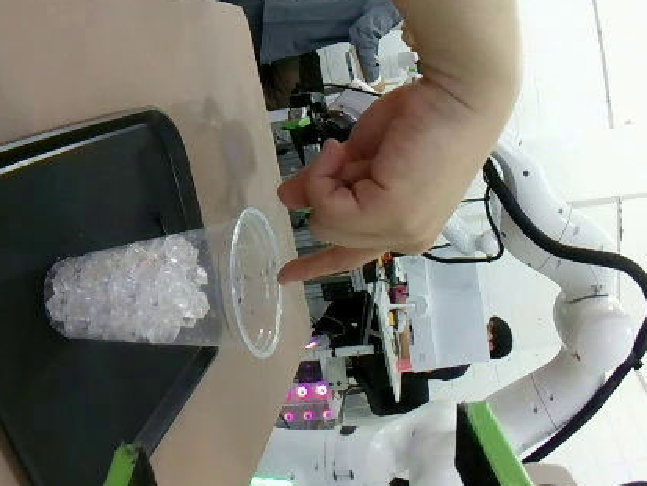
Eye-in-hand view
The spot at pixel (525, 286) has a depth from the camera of 415.2 centimeters.
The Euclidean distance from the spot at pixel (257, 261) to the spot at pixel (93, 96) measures 21.3 centimeters.
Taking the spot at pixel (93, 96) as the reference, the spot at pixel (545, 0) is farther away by 310.1 centimeters.
